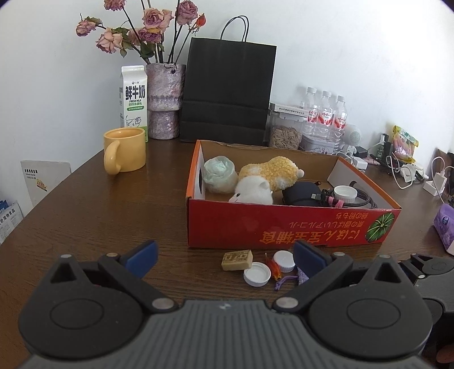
To get to the black paper bag near (227, 91), does the tan block near (237, 260) need to travel up or down in the frame?
up

Keeping the red cardboard box near (284, 224) where it is, which way must the yellow mug be moved to reach it, right or left?
right

Which horizontal direction in the frame leads the yellow mug to the seed jar?
right

